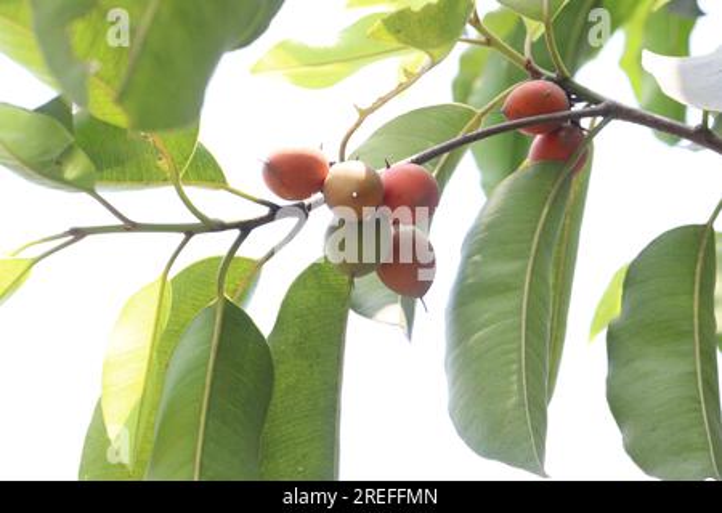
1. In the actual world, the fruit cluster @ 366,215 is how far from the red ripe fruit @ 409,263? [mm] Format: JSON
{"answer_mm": 23}
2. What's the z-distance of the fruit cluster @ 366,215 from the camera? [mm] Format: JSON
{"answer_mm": 671}
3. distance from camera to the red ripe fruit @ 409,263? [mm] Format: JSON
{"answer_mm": 673}
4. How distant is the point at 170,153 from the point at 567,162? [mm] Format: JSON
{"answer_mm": 152}
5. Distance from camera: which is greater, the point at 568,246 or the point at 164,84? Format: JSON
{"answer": "point at 568,246"}
